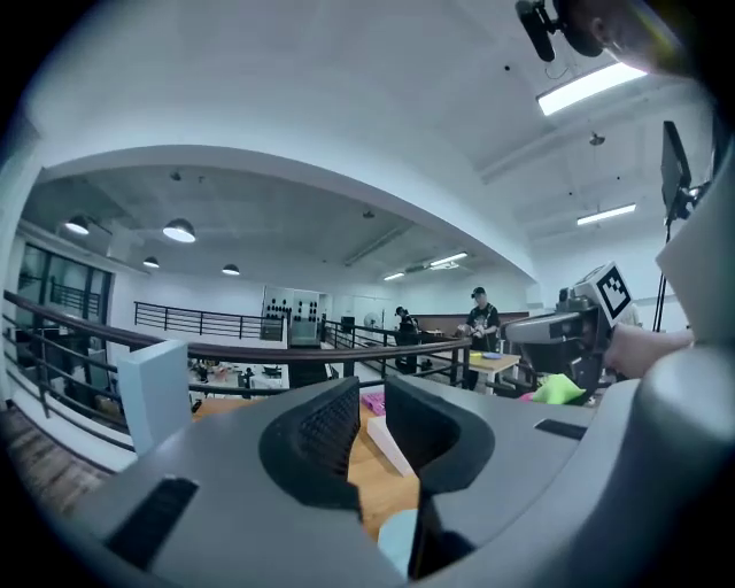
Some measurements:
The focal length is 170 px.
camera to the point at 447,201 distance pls About 166 centimetres from the camera.
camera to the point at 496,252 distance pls About 208 centimetres from the camera.
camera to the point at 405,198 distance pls About 133 centimetres from the camera.
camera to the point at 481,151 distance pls About 190 centimetres from the camera.
